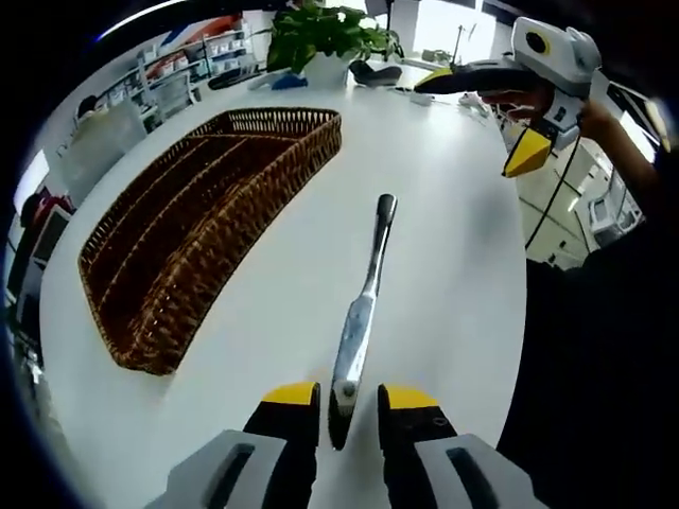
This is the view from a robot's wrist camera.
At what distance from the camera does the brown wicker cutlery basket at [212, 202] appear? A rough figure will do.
around 20 cm
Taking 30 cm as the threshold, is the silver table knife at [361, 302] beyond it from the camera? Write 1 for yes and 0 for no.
0
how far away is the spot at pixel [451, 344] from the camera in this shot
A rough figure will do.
around 15 cm
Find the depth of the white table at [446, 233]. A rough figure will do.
around 20 cm
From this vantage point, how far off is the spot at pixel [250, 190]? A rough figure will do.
around 16 cm
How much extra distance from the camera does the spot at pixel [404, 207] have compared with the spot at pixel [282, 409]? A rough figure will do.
around 14 cm
